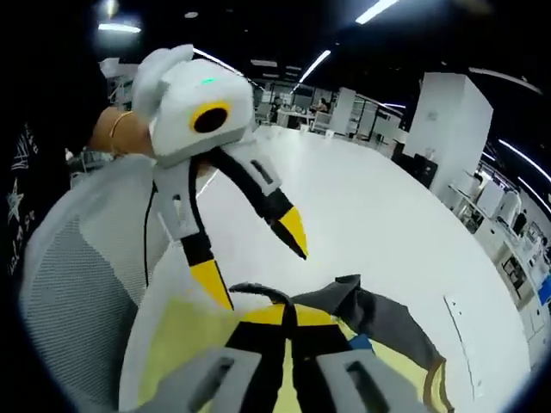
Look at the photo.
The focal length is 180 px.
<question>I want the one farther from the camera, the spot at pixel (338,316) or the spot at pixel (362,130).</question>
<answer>The spot at pixel (362,130)</answer>
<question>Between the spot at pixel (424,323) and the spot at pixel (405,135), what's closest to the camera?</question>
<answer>The spot at pixel (424,323)</answer>
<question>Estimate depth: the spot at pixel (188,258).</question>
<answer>Approx. 123 millimetres</answer>
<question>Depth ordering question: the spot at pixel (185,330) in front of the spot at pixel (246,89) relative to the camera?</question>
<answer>No</answer>
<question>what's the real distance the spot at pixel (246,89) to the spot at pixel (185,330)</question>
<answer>Approx. 257 millimetres</answer>
